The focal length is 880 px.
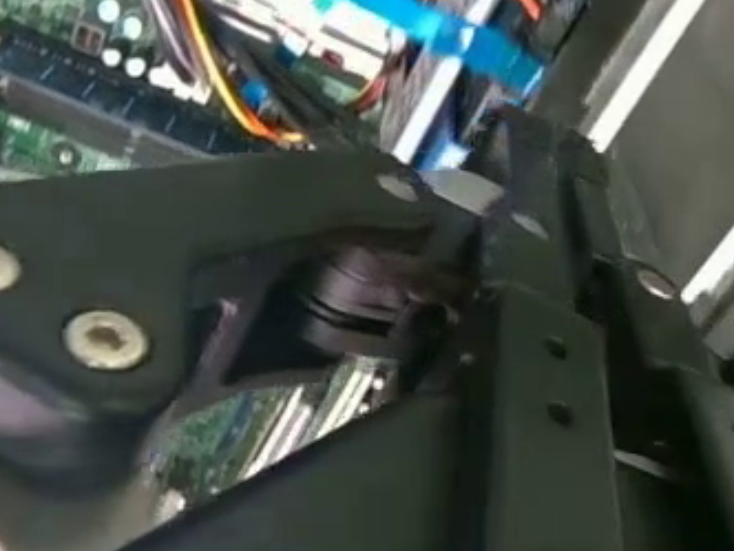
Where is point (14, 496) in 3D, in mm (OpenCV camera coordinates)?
(-26, 17, 71)

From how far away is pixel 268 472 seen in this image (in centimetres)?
7.4

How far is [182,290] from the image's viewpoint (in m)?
0.082

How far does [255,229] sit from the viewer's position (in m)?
0.093

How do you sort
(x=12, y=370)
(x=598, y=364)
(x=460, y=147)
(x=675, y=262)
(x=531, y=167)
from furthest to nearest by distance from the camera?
1. (x=675, y=262)
2. (x=460, y=147)
3. (x=531, y=167)
4. (x=598, y=364)
5. (x=12, y=370)

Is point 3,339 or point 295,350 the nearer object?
point 3,339

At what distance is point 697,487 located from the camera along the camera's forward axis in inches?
3.34

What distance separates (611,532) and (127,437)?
39 millimetres

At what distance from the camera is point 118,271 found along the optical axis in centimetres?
8.0

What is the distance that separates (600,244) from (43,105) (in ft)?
0.871

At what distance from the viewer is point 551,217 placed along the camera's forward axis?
12.1 centimetres

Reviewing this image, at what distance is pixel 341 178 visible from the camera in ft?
0.356

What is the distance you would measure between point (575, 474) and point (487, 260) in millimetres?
37

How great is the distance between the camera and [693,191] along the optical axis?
0.884 feet

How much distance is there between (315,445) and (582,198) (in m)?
0.077

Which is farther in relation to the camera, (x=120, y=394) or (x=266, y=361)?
(x=266, y=361)

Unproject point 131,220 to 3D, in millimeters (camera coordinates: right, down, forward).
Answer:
(-22, -5, 86)

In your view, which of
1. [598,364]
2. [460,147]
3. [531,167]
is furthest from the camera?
[460,147]

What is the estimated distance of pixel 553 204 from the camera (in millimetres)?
125

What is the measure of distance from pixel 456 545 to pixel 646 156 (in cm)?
27.5

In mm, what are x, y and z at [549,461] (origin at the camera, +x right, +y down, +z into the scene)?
(16, 16, 74)
